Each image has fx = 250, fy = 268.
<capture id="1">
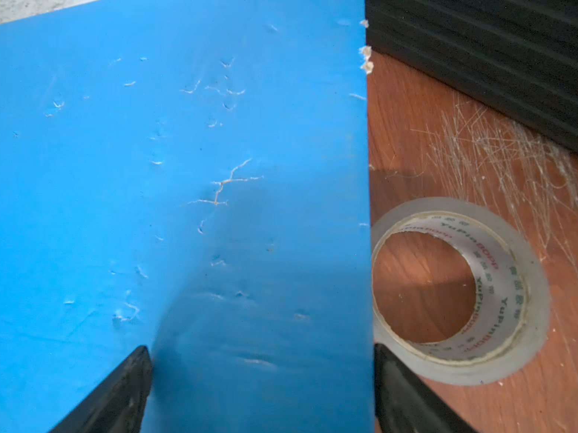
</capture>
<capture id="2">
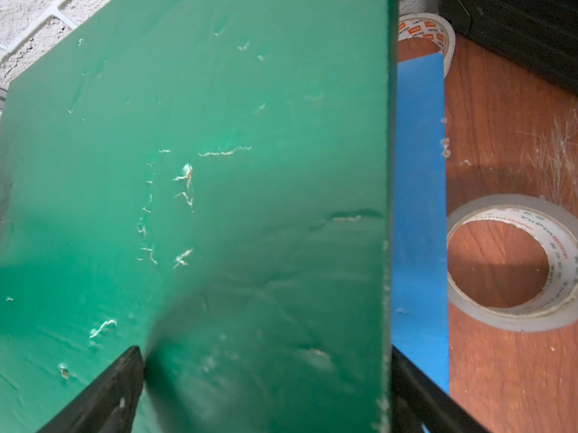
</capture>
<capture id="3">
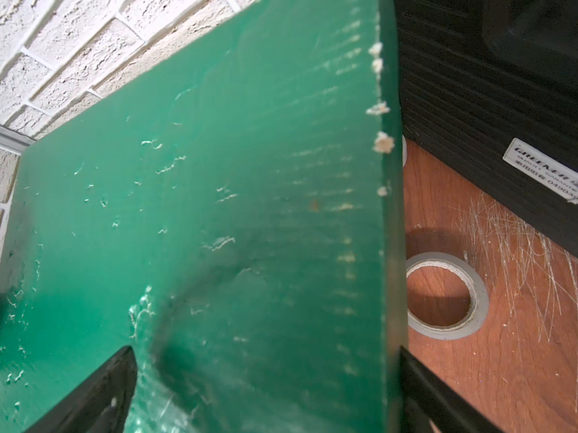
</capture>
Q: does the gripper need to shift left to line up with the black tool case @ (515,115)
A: no
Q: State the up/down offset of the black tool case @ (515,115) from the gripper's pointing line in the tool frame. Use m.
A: up: 0.069 meters
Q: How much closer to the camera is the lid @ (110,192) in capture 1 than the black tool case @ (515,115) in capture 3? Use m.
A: 0.079 meters
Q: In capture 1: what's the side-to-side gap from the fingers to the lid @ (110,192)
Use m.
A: left: 0.073 meters
